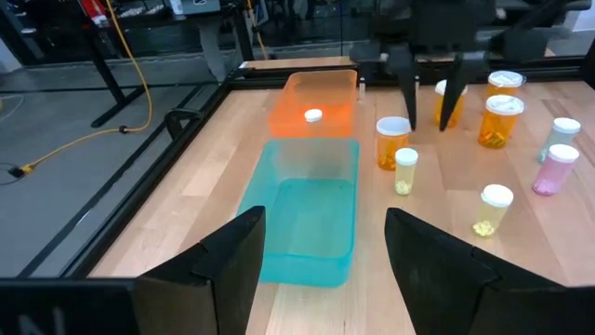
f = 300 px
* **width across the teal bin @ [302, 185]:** 143 millimetres
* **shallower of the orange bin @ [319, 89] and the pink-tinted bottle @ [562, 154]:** The pink-tinted bottle
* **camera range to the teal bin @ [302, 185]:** 439 millimetres
